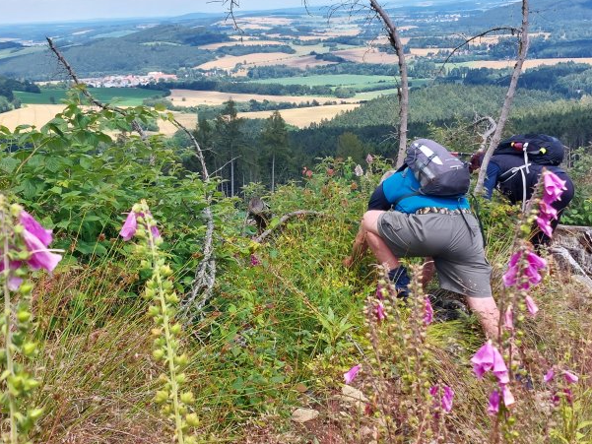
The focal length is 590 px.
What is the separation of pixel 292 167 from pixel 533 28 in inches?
1551

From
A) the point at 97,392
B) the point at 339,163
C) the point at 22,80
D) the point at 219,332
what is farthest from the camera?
the point at 22,80

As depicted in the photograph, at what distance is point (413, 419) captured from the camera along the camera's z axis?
2.08 metres

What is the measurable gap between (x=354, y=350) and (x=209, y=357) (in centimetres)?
110

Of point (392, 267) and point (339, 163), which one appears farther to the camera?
point (339, 163)

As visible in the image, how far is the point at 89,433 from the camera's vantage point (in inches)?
114

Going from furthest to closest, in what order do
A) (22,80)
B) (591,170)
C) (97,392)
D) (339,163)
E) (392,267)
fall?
(22,80) → (591,170) → (339,163) → (392,267) → (97,392)

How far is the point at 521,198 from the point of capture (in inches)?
263

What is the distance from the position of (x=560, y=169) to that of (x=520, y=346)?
4.25m

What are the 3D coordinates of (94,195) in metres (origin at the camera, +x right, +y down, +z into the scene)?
(-1.51, -0.20, 4.39)

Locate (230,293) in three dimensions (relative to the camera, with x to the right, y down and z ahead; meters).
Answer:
(-0.49, 0.54, 4.45)

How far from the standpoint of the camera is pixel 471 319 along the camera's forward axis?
195 inches

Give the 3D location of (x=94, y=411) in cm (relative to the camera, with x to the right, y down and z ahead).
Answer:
(-104, 98, 303)

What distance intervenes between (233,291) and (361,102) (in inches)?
3070

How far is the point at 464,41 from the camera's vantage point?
712cm

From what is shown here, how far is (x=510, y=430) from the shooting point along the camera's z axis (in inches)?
80.3

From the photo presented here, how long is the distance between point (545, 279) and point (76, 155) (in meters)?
3.73

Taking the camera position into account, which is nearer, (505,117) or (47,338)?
(47,338)

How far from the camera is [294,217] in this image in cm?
683

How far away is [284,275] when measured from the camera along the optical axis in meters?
5.07

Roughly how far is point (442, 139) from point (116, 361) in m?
7.56

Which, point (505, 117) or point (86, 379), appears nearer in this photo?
point (86, 379)

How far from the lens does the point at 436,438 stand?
2.39m
